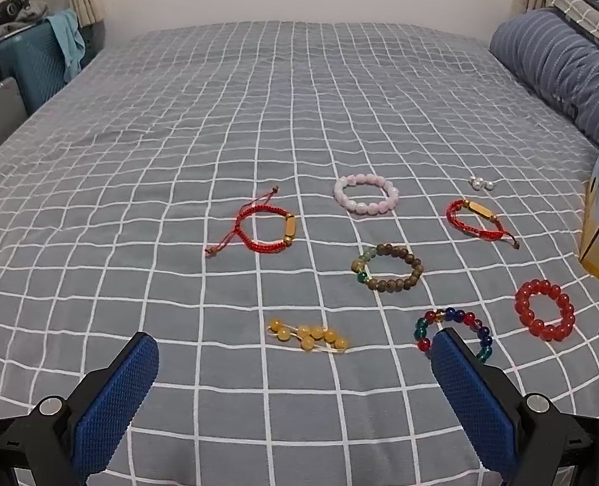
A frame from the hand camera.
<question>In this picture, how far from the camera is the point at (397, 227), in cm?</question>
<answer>Roughly 33.7 centimeters.</answer>
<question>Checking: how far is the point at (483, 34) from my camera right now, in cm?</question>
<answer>Approximately 104.1 centimeters.</answer>
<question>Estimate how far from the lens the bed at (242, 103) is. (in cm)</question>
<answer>Approximately 60.5 centimeters.</answer>
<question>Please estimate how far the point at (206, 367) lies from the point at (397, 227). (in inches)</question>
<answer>Estimated: 8.9 inches.</answer>
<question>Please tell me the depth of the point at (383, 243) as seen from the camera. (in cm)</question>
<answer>32.2 centimeters.</answer>
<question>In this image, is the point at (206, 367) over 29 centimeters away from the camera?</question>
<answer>nope</answer>
